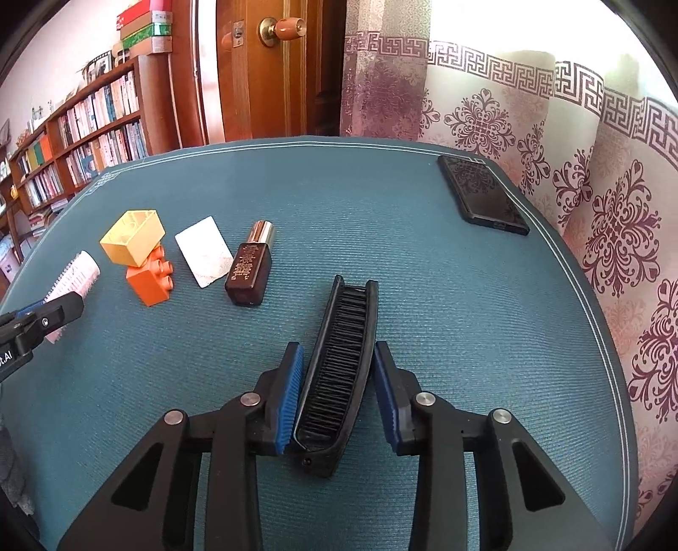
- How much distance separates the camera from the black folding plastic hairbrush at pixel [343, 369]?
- 4.3 in
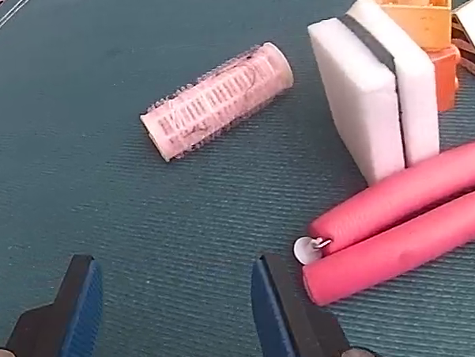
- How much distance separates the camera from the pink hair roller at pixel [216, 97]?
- 7.9 in
